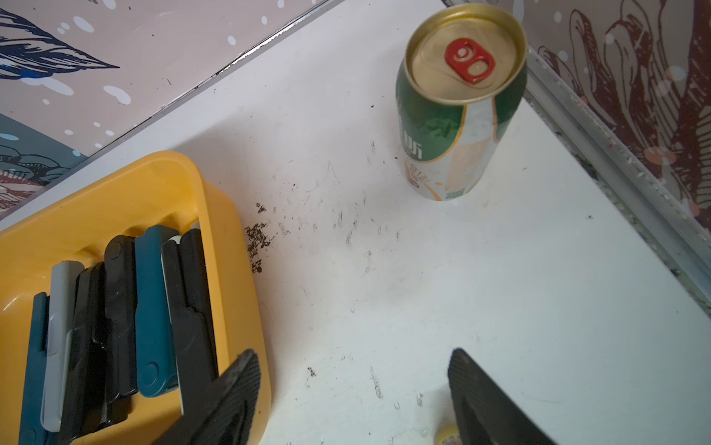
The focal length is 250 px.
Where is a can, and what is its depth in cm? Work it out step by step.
Pixel: (460, 85)
Edge pixels: (396, 80), (510, 118)
Apparent size = √((510 - 396)² + (118 - 80)²) = 120 px
Actual size ≈ 6.0 cm
Distance from the camera = focal length · actual size / apparent size = 250 · 6.0 / 120 = 12.5 cm
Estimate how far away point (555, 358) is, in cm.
17.4
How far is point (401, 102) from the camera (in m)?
0.13
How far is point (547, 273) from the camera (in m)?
0.19
